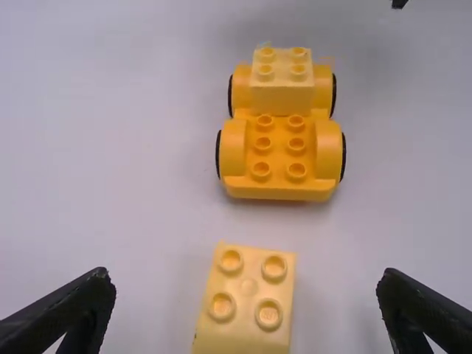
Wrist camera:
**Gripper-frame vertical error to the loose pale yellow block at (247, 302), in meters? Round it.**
Approximately 0.01 m down.

